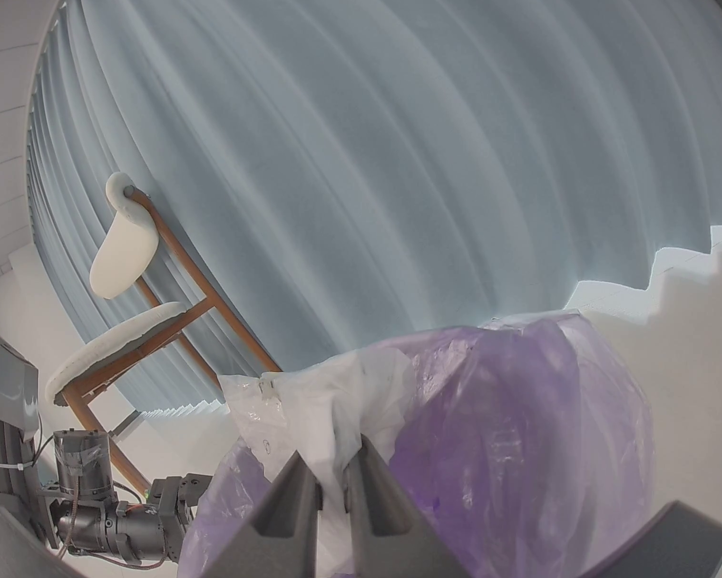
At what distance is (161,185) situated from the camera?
0.468 m

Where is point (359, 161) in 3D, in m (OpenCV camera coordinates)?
(0.001, -0.192, 0.353)

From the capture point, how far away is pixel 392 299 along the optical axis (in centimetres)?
54.6

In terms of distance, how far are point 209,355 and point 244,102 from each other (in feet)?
2.550

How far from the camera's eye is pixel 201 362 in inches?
28.27

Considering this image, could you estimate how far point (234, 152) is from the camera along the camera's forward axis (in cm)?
42.4

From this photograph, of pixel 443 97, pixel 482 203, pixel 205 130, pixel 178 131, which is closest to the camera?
pixel 443 97

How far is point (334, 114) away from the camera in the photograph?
0.338m

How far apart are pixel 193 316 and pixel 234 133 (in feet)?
1.383

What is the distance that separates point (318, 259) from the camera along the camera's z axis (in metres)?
0.486

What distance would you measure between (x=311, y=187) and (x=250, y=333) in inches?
14.84

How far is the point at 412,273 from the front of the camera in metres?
0.400

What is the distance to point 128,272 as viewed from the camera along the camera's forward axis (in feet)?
1.765

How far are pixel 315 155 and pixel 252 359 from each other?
571 millimetres

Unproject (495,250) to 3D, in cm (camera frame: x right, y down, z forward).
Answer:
(22.6, -6.7, 38.9)

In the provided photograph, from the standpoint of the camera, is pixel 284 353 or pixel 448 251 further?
pixel 284 353

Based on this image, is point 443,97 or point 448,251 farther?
point 448,251

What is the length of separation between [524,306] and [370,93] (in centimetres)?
45.0

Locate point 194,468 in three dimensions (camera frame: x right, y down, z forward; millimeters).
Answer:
(-550, 588, 576)

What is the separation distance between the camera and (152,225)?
1.512ft

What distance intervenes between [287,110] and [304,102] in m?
0.126

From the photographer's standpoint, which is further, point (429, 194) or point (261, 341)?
point (261, 341)

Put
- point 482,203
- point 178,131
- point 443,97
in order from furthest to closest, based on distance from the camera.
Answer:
point 178,131, point 482,203, point 443,97
